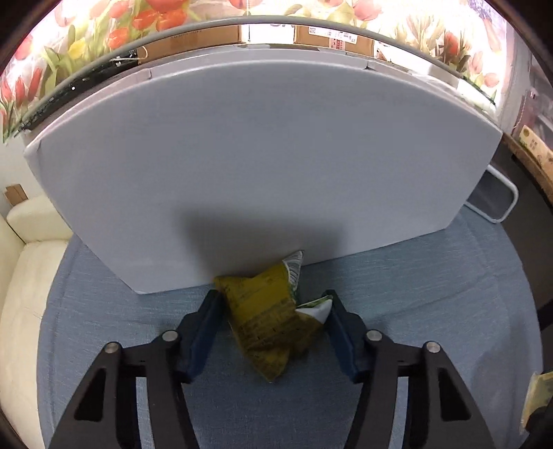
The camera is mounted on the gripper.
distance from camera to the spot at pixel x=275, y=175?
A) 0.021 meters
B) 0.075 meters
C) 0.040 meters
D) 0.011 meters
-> B)
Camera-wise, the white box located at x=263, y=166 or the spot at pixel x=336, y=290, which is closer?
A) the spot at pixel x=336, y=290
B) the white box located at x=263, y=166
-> B)
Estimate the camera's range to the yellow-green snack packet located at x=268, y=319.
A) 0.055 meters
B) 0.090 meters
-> B)
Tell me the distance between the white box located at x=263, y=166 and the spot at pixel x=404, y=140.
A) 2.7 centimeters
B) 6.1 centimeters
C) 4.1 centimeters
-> B)
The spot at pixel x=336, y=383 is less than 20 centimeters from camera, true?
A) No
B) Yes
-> B)
